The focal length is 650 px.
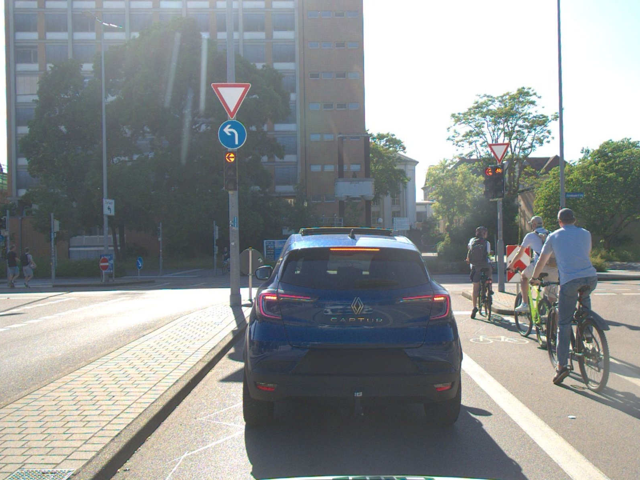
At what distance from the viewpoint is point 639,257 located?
43.6 meters

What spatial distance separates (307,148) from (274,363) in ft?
248

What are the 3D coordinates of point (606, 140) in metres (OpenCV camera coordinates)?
(20.86, -6.94, 46.18)

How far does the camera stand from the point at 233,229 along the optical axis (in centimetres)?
5308

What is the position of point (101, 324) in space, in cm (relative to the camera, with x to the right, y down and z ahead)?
(-412, 151, 1238)

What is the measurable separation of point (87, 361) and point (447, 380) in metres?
5.31

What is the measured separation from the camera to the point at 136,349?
842cm

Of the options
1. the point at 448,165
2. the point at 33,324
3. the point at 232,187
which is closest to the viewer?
the point at 33,324

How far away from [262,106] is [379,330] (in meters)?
51.2

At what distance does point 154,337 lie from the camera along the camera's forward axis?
9.35m

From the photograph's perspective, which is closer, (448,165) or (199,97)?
(199,97)

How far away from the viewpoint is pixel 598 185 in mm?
41527

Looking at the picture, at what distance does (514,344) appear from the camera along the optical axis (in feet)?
30.7

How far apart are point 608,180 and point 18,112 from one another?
222ft

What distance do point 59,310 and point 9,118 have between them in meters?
71.9

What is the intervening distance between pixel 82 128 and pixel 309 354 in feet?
167

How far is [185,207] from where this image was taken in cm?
5113

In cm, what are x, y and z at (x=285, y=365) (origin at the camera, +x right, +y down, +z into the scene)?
(-26, 89, 485)

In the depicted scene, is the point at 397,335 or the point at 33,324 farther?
the point at 33,324

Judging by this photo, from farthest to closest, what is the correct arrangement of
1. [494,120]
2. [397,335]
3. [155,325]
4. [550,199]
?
[494,120] > [550,199] > [155,325] > [397,335]

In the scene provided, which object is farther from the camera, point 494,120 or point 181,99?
point 494,120

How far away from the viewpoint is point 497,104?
67295mm

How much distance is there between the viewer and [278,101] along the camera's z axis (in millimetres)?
56284
